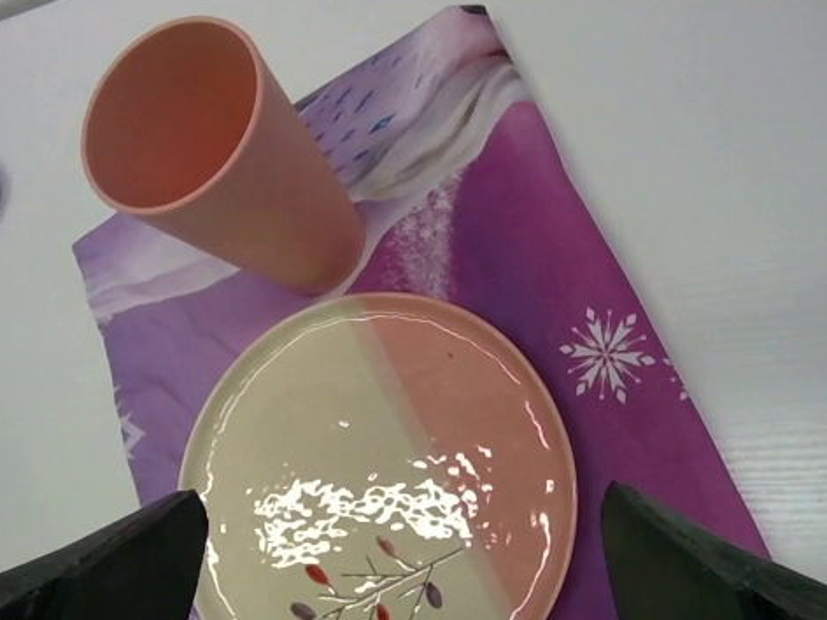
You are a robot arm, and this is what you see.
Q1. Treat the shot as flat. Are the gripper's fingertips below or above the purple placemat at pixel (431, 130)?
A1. Below

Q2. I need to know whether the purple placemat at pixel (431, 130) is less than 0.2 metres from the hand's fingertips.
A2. No

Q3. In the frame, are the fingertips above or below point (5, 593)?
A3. Above

